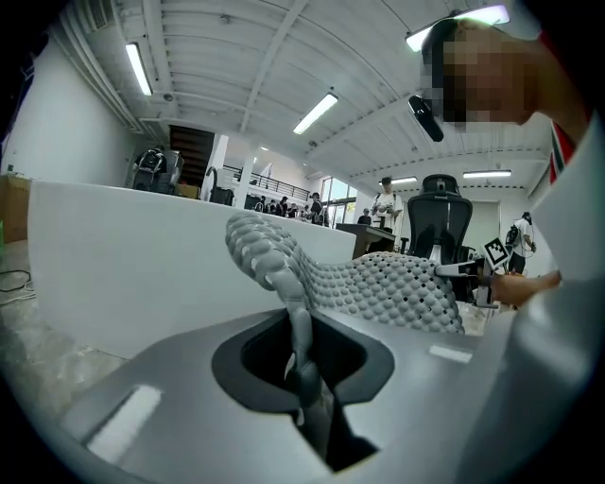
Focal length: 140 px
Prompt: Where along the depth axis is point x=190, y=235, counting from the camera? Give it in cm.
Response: I'd say 31.5cm.

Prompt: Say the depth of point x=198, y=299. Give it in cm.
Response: Approximately 33.8cm.

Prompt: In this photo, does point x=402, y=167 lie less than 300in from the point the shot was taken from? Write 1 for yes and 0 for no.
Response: 1

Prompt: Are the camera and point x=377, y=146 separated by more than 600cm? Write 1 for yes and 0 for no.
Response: 0

